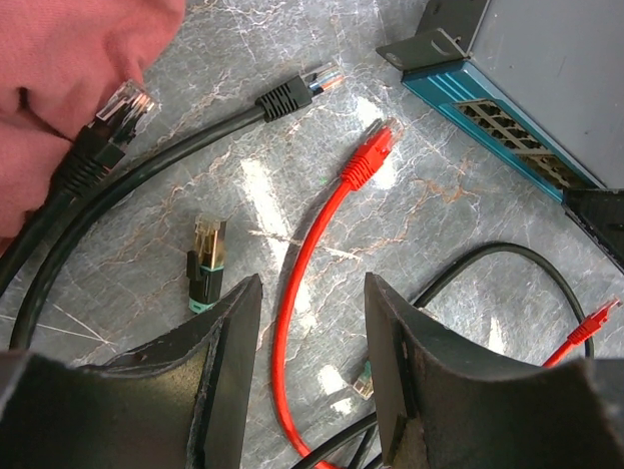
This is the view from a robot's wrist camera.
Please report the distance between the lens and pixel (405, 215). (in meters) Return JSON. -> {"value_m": 0.228}
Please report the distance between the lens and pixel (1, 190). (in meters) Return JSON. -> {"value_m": 0.113}
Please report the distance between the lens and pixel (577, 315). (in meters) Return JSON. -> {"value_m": 0.331}
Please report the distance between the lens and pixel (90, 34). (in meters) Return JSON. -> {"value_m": 0.121}
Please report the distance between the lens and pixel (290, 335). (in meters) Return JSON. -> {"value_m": 0.206}
